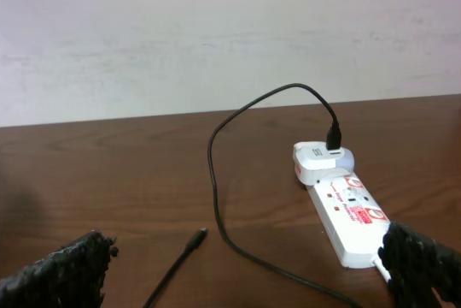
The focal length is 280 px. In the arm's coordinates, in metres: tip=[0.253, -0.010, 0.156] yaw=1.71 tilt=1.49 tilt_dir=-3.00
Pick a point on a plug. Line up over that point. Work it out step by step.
Plug: pixel (197, 237)
Going straight down, the gripper lands: below the picture
Error right in the picture ≈ -0.053 m
Error up in the picture ≈ 0.156 m
Picture right, in the arm's axes = (cos(yaw), sin(yaw)) = (cos(1.71), sin(1.71)) = (-0.139, 0.990)
Picture up, in the arm's axes = (-sin(yaw), cos(yaw)) = (-0.990, -0.139)
Move = error right × picture right + error up × picture up = -0.053 × (-0.139, 0.990) + 0.156 × (-0.990, -0.139) = (-0.147, -0.074) m
Target = tip + move = (0.253, -0.010) + (-0.147, -0.074) = (0.106, -0.084) m
Length of the move = √((-0.147)² + (-0.074)²) = 0.165 m
Lined up before the move (within 0.02 m)? 0.165 ≥ 0.02, so no
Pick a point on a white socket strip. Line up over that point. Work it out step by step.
White socket strip: pixel (352, 210)
Going straight down, the gripper lands: below the picture
Error right in the picture ≈ 0.117 m
Error up in the picture ≈ 0.168 m
Picture right, in the arm's axes = (cos(yaw), sin(yaw)) = (cos(1.71), sin(1.71)) = (-0.139, 0.990)
Picture up, in the arm's axes = (-sin(yaw), cos(yaw)) = (-0.990, -0.139)
Move = error right × picture right + error up × picture up = 0.117 × (-0.139, 0.990) + 0.168 × (-0.990, -0.139) = (-0.183, 0.092) m
Target = tip + move = (0.253, -0.010) + (-0.183, 0.092) = (0.070, 0.082) m
Length of the move = √((-0.183)² + 0.092²) = 0.205 m
Lined up before the move (within 0.02 m)? 0.205 ≥ 0.02, so no
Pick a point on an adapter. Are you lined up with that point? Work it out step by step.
Adapter: pixel (316, 160)
Going straight down, the gripper lands: below the picture
Error right in the picture ≈ 0.089 m
Error up in the picture ≈ 0.224 m
Picture right, in the arm's axes = (cos(yaw), sin(yaw)) = (cos(1.71), sin(1.71)) = (-0.139, 0.990)
Picture up, in the arm's axes = (-sin(yaw), cos(yaw)) = (-0.990, -0.139)
Move = error right × picture right + error up × picture up = 0.089 × (-0.139, 0.990) + 0.224 × (-0.990, -0.139) = (-0.234, 0.057) m
Target = tip + move = (0.253, -0.010) + (-0.234, 0.057) = (0.019, 0.047) m
Length of the move = √((-0.234)² + 0.057²) = 0.241 m
Lined up (within 0.02 m)? 0.241 ≥ 0.02, so no
